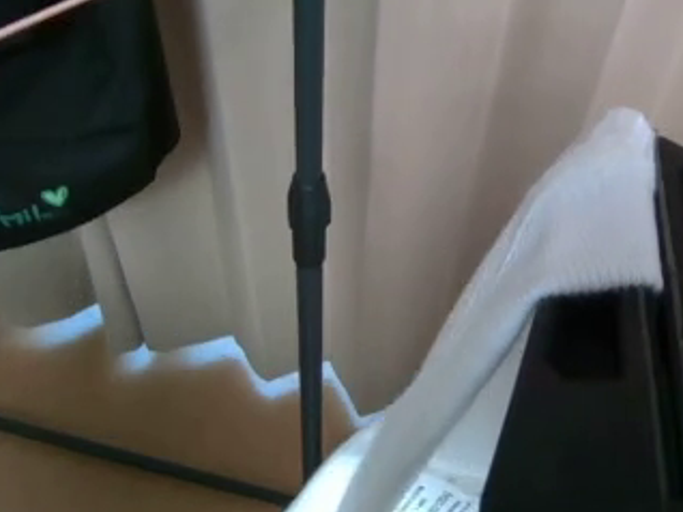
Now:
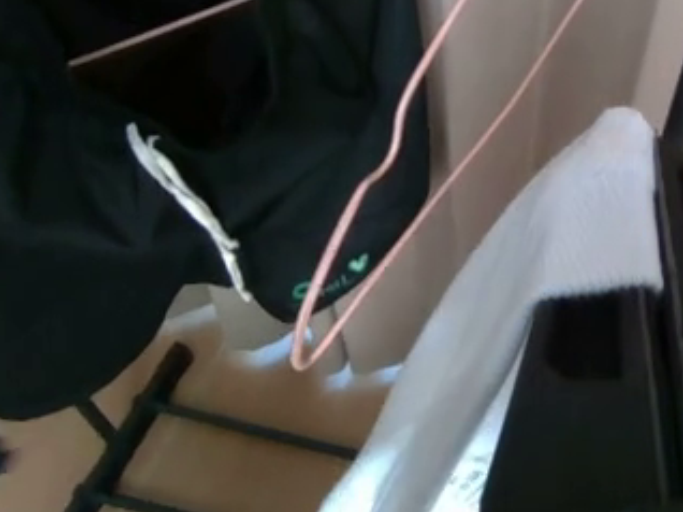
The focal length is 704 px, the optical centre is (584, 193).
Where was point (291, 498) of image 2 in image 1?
[33, 498]
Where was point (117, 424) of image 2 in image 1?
out of view
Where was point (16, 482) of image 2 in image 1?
out of view
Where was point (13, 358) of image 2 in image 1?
out of view
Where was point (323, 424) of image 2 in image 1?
[93, 419]
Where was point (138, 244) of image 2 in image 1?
out of view
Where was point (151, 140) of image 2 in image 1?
out of view
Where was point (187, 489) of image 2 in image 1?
out of view
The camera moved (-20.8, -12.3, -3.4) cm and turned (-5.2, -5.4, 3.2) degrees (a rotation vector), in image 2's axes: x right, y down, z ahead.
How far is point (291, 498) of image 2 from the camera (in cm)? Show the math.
In image 1: (33, 498)
Lens distortion: too large to triangulate
Estimated depth ≈ 122.9 cm
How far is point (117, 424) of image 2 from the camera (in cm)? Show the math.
In image 1: out of view, so can't triangulate
Estimated depth ≈ 126.2 cm
